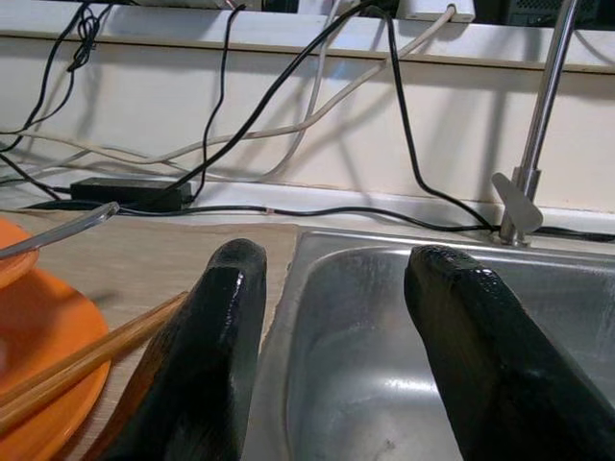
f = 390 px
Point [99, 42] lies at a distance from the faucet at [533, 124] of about 0.528 metres.
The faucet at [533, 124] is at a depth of 0.415 metres.
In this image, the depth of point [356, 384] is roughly 0.404 metres.
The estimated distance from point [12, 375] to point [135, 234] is 0.222 metres.
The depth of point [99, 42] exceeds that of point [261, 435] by 0.332 metres.
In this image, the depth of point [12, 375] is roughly 0.168 metres.
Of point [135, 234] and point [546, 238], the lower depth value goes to point [135, 234].
